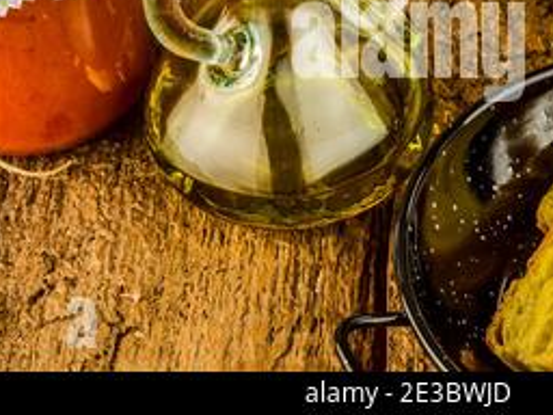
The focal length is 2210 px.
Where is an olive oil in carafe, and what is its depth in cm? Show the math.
Location: (284, 126)
Edge pixels: (150, 124), (415, 128)
Size in the image = sqrt((415 - 150)^2 + (128 - 124)^2) = 265 px
Actual size: about 9.6 cm
Depth = focal length * actual size / size in the image = 2210 * 9.6 / 265 = 80.1 cm
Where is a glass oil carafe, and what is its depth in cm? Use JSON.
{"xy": [288, 27], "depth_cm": 79.1}
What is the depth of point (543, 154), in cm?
82.0
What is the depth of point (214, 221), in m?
0.828
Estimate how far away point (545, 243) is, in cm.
78.9
